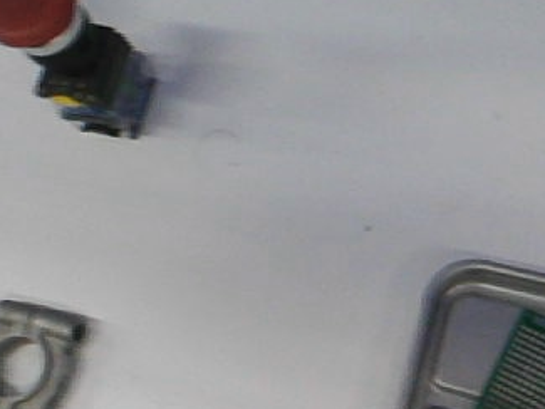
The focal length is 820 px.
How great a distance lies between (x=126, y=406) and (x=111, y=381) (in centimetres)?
1.3

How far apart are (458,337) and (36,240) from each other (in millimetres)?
187

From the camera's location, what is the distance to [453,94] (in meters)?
0.34

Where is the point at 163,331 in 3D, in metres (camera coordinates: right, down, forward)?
(-0.044, 0.051, 0.329)

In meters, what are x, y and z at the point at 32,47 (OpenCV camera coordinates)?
(-0.090, -0.058, 0.317)

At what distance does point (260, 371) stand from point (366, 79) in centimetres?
13.2

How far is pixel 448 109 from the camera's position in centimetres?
33.8

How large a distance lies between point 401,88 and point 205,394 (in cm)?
14.9

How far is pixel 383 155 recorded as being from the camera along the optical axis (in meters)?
0.34

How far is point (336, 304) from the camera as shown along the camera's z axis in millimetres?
315

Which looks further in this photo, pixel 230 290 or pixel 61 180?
pixel 61 180

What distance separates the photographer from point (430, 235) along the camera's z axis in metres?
0.32

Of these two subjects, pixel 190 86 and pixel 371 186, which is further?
pixel 190 86

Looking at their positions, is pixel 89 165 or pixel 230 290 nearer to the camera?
pixel 230 290

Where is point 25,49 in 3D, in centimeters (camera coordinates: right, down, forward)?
(-9.3, -5.8, 32.1)

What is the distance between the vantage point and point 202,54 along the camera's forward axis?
0.38m

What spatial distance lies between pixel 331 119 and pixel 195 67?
0.235ft

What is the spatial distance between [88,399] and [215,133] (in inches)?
4.89

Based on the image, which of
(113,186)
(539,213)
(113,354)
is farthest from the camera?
(113,186)

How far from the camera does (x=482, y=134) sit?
1.081ft

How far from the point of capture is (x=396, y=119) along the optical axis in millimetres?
342

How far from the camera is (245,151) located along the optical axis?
35.5cm

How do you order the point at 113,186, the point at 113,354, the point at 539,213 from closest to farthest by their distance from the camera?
the point at 539,213 → the point at 113,354 → the point at 113,186
